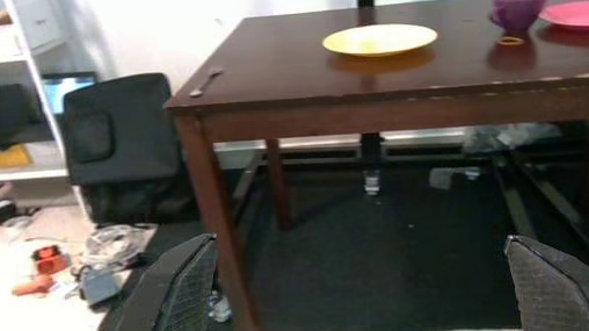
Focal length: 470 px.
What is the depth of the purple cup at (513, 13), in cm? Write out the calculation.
Physical size: about 7.7 cm
Opposite edges: (491, 13), (538, 13)
Apparent size = 538 - 491 = 47 px
Distance = focal length * physical size / apparent size = 470 * 7.7 / 47 = 77.0 cm
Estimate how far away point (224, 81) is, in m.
0.751
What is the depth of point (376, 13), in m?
1.043
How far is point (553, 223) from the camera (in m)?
1.168
